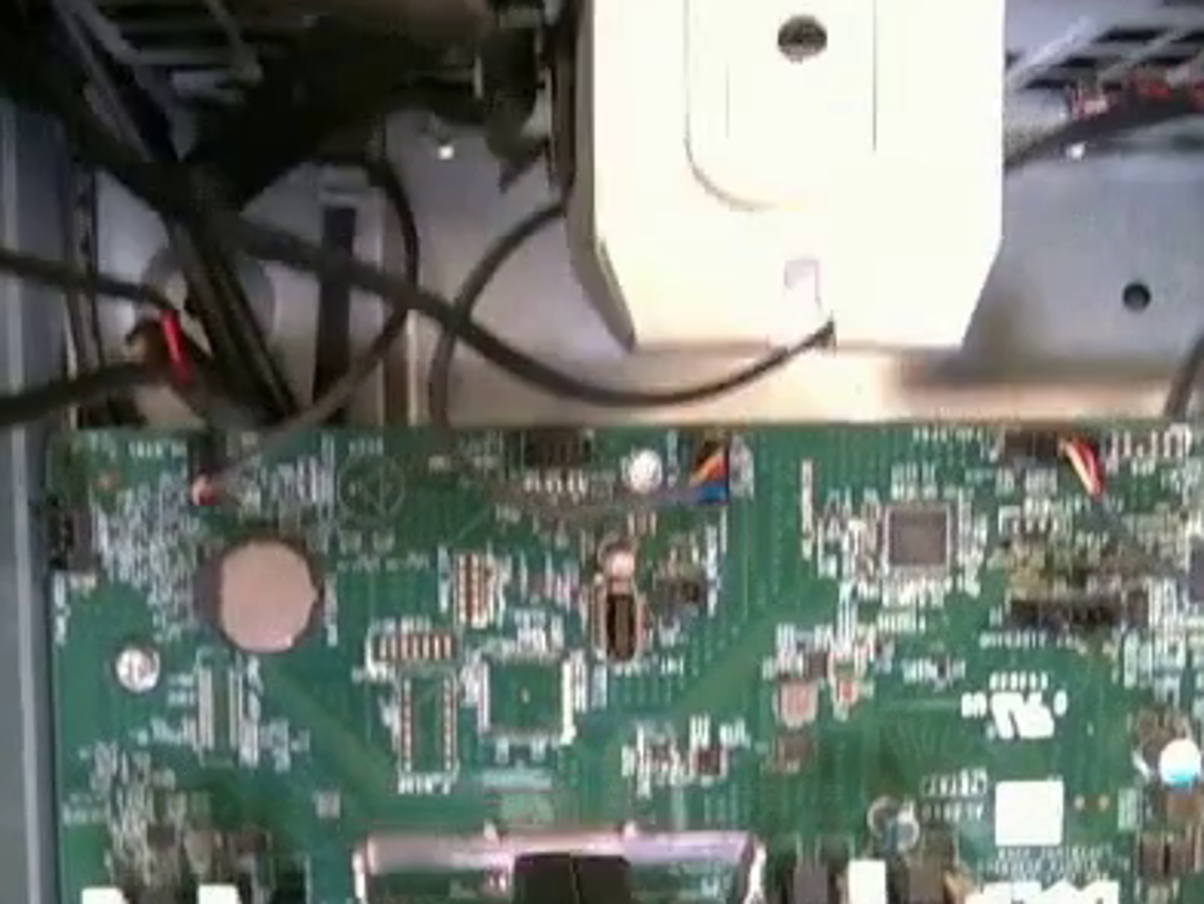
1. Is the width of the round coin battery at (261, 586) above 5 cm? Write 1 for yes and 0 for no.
0
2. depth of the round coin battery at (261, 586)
22.0 cm
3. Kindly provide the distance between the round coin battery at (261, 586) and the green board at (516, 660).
4.9 cm
